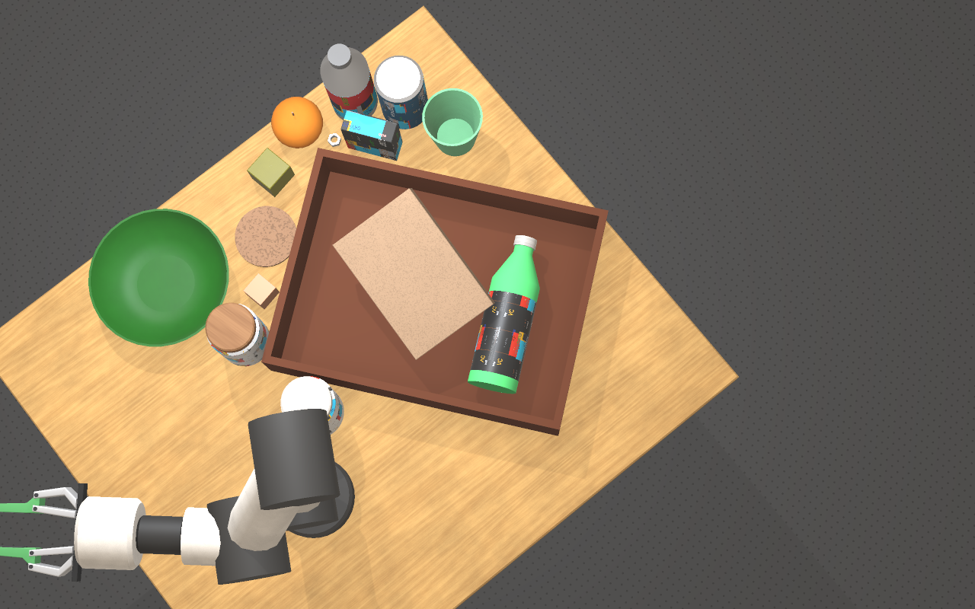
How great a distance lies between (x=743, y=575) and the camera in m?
2.615

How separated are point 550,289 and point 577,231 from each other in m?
0.091

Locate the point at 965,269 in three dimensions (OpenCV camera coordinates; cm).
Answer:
(88.0, -6.4, 271.3)

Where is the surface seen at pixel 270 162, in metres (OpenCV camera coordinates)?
(-0.297, -0.195, 2.018)

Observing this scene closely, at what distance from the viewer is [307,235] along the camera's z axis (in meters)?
1.996

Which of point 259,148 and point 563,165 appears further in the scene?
point 563,165

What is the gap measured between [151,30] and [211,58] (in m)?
0.133

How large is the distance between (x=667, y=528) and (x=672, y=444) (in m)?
0.152

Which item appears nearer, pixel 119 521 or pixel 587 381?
pixel 119 521

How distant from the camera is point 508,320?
6.364 feet

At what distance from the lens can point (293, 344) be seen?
2.008 metres

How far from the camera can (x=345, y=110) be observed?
79.54 inches

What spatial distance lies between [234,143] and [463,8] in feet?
1.673

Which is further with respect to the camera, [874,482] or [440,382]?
[874,482]

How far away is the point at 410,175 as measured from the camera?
197.7 cm

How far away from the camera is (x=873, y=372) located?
268.0cm

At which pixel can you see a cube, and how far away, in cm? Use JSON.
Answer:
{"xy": [261, 291], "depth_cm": 199.4}

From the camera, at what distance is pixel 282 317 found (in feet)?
6.401
